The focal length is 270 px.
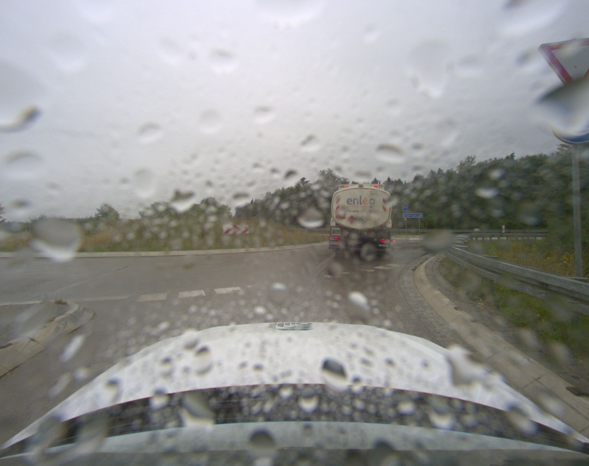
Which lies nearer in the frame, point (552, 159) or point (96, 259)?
point (96, 259)

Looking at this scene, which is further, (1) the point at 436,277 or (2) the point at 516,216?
(2) the point at 516,216

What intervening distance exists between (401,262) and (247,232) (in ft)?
28.8

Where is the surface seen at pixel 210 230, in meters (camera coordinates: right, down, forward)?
(-4.78, -0.16, 15.03)

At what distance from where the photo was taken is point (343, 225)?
11.1m

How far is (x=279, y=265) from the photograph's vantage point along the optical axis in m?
15.7

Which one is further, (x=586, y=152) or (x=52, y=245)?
(x=52, y=245)

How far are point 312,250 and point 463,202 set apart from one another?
1535 inches

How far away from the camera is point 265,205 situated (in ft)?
51.5

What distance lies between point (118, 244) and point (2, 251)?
5.19 metres

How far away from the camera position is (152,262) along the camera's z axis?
971cm

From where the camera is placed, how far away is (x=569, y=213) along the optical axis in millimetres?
13639

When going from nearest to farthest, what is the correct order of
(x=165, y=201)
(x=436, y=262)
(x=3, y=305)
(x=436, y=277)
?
(x=3, y=305) < (x=436, y=277) < (x=436, y=262) < (x=165, y=201)

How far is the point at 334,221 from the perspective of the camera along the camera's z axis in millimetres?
11161

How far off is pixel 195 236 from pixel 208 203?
197 centimetres

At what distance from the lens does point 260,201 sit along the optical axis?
15.6 meters

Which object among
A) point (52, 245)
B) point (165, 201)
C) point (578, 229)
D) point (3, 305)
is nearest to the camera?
point (3, 305)

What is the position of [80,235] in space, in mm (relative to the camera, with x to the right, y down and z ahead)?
(-13036, 147, 15868)

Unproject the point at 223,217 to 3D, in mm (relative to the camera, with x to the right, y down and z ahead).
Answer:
(-4164, -889, 15468)

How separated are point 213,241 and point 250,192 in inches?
137

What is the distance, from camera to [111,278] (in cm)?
712

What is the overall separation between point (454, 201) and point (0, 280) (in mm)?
48764

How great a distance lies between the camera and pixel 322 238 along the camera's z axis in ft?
36.8
